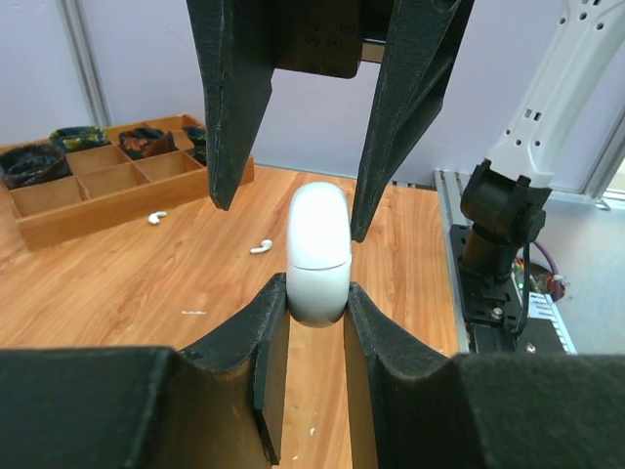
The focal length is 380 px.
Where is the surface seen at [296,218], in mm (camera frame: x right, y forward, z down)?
(-7, 120, -6)

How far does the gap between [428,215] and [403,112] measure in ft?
1.743

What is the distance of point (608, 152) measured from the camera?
2.194 ft

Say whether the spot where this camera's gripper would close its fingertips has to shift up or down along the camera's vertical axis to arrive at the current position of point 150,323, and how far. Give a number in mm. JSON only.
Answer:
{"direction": "down", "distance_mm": 74}

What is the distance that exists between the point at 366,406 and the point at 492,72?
732 millimetres

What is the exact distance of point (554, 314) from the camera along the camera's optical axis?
46.0cm

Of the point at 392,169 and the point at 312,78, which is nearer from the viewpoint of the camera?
the point at 392,169

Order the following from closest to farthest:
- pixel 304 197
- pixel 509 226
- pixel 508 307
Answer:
pixel 304 197 < pixel 509 226 < pixel 508 307

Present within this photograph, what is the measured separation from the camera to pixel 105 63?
769mm

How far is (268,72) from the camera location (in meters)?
0.165

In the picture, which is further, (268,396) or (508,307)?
(508,307)

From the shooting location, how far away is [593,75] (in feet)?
1.164

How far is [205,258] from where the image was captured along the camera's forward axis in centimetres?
50.5

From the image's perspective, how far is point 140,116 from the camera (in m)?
0.825

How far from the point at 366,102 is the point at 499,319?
469 millimetres

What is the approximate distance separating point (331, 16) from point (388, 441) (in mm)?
149

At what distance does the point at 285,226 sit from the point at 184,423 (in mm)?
537

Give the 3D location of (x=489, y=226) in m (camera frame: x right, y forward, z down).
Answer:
(0.197, 0.438, -0.014)

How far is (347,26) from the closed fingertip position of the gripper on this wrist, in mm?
104

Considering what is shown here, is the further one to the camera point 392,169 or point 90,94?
point 90,94

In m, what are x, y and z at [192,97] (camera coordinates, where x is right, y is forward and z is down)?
(-0.258, 0.780, -0.289)

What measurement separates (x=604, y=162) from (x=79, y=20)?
3.312 feet

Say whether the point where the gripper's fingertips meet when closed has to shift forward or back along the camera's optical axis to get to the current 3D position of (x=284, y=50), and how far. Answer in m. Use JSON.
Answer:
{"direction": "forward", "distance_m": 0.019}

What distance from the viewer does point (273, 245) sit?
53.7 centimetres

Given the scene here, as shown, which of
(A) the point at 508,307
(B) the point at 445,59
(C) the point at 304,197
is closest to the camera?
(C) the point at 304,197

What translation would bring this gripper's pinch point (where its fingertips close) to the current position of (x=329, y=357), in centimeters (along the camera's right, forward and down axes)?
(1.2, 24.2, 10.4)

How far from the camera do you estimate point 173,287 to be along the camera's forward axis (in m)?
0.456
